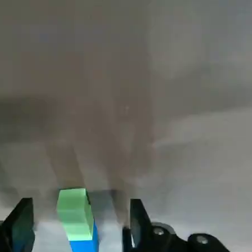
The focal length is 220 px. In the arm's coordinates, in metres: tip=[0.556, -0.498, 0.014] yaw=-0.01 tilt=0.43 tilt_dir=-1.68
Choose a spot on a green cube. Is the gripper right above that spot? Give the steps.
Green cube: pixel (74, 214)
Where the gripper would land: (82, 206)
Error right in the image ≈ -0.005 m
Error up in the image ≈ 0.001 m
Image right, in the arm's axes = (cos(yaw), sin(yaw)) = (cos(-0.01), sin(-0.01)) = (1.000, -0.010)
Image up, in the arm's axes = (-sin(yaw), cos(yaw)) = (0.010, 1.000)
Move = error right × image right + error up × image up = -0.005 × (1.000, -0.010) + 0.001 × (0.010, 1.000) = (-0.005, 0.001) m
Target = tip + move = (0.556, -0.498) + (-0.005, 0.001) = (0.551, -0.497) m
Length of the move = √((-0.005)² + 0.001²) = 0.005 m
Lined up (within 0.02 m)? 0.005 < 0.02, so yes
